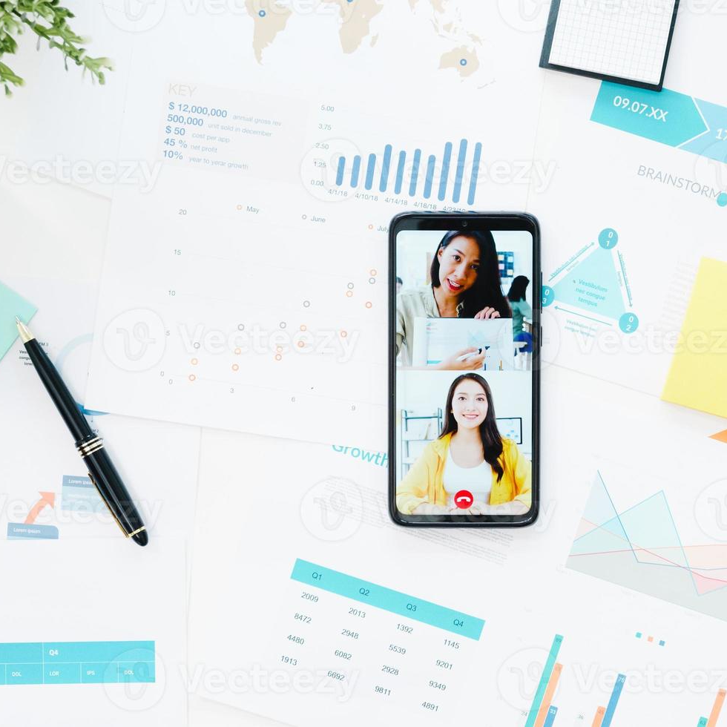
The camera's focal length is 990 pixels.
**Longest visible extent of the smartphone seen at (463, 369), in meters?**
around 0.157 m

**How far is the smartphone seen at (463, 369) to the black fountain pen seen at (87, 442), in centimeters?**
19.4 cm

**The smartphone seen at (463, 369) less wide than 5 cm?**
No

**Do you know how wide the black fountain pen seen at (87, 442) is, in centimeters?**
Maybe 1.3 cm.

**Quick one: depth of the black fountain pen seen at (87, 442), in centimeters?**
Somewhere near 50.2 cm.

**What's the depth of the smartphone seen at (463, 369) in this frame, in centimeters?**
50.1 cm, roughly.

